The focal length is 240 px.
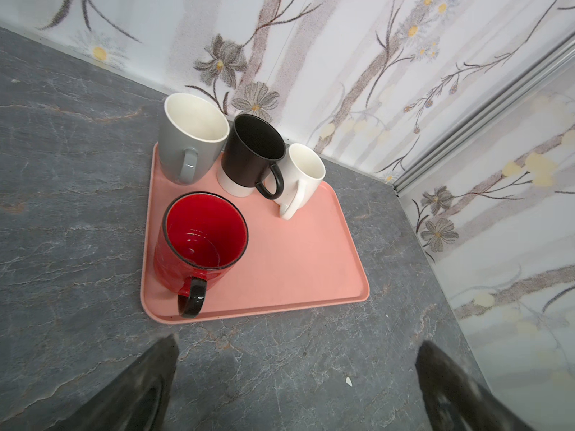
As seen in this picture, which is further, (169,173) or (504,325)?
(504,325)

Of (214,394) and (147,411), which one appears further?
(214,394)

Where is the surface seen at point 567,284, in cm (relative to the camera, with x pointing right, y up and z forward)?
(62.6, -14.5, 51.2)

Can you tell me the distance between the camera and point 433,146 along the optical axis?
0.783m

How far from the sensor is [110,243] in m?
0.284

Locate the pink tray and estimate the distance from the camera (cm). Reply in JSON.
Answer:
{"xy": [302, 261], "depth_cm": 42.0}

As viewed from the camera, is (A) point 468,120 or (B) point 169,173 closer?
(B) point 169,173

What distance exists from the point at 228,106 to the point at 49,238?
40.2cm

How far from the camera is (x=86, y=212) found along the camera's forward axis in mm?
287

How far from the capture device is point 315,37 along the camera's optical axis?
1.559 feet

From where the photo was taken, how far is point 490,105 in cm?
66.4

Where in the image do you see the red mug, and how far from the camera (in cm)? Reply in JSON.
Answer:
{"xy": [200, 239], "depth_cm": 32.9}

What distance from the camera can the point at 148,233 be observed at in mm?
306

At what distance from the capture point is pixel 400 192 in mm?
887

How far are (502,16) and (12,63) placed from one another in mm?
874

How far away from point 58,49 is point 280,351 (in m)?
0.571

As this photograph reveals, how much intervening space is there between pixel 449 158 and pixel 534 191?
9.20 inches

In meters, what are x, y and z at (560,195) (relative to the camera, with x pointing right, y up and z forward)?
(0.643, 0.044, 0.540)

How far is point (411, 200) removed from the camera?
0.849 m
